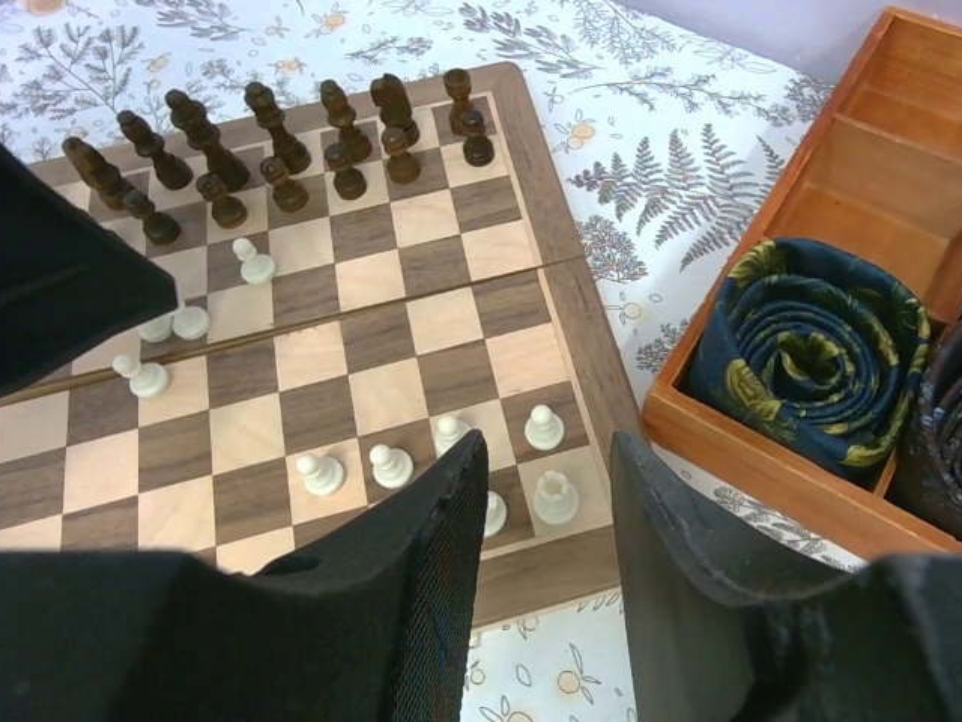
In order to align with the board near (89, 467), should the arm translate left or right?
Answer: left
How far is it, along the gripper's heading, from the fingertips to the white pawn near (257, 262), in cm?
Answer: 14.9 cm from the fingertips.
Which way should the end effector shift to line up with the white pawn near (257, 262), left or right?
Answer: Left, no doubt.
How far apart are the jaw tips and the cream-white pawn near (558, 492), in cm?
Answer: The cream-white pawn near (558, 492) is 9.3 cm away.
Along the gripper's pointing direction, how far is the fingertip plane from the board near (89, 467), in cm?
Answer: Estimated 6.0 cm.
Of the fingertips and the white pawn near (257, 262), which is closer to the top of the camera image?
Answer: The white pawn near (257, 262) is nearer the top of the camera image than the fingertips.
